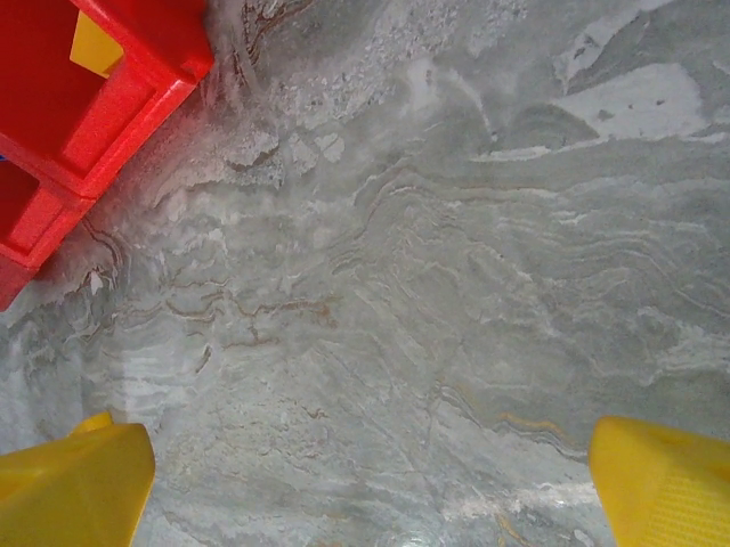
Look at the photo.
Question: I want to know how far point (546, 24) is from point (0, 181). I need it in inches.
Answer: 14.5 inches

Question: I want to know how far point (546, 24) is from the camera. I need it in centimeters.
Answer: 13.2 centimeters

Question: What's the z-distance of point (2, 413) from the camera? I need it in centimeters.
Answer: 53.4 centimeters

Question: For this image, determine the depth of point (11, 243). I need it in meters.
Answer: 0.317 meters

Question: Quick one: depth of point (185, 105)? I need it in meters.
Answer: 0.250 meters

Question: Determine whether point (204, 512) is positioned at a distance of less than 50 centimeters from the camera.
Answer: yep

